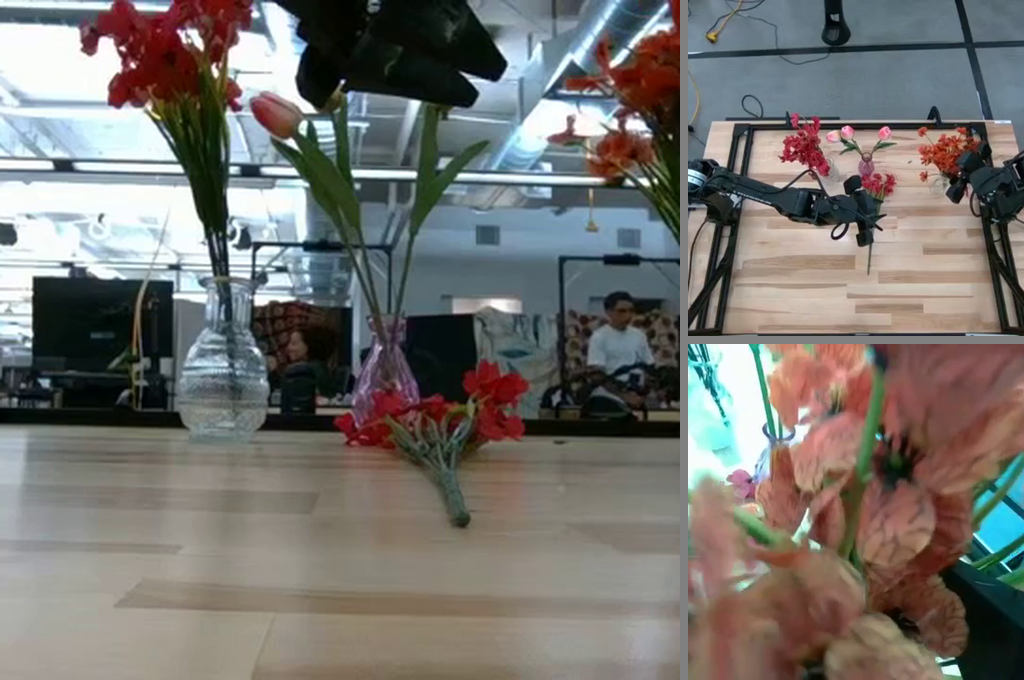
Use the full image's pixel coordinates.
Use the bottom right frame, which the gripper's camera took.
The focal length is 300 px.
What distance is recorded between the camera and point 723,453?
45.8cm

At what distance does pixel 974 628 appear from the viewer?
0.081 m

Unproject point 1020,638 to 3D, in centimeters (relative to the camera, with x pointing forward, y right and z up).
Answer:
(6.4, 3.4, -2.6)

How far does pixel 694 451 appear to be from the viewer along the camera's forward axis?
1.471ft

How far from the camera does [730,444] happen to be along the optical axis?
1.552 ft

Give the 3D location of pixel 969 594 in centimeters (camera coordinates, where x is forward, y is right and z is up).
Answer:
(8.3, 3.1, -2.2)

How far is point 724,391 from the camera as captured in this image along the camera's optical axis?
0.411m

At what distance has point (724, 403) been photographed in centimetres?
41.4

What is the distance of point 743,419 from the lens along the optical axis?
51.7cm

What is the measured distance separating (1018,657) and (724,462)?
0.460 meters

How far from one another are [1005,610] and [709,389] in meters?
0.437

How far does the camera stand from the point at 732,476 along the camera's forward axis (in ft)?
1.269

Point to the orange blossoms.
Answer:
(894, 484)
